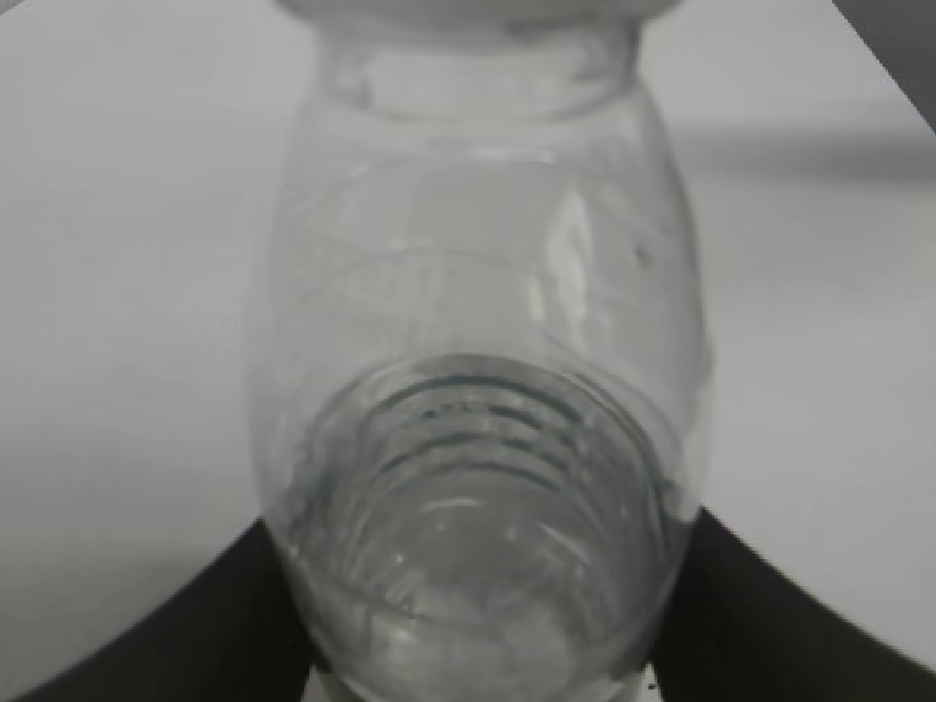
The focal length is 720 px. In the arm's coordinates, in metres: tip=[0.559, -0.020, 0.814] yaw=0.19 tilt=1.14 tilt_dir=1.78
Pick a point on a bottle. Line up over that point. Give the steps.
Bottle: pixel (478, 359)
Where the gripper would land: (488, 678)
Gap right in the picture ~ -0.002 m
Gap up in the picture ~ 0.100 m
Picture right, in the arm's axes = (cos(yaw), sin(yaw)) = (cos(0.19), sin(0.19)) = (0.982, 0.189)
Picture up, in the arm's axes = (-sin(yaw), cos(yaw)) = (-0.189, 0.982)
Move = gap right * picture right + gap up * picture up = -0.002 * (0.982, 0.189) + 0.100 * (-0.189, 0.982) = (-0.021, 0.098) m
Target = tip + move = (0.559, -0.020) + (-0.021, 0.098) = (0.538, 0.078) m
Distance to move = sqrt((-0.021)**2 + 0.098**2) = 0.100 m
Lined up to begin with (within 0.02 m)? 0.100 >= 0.02, so no
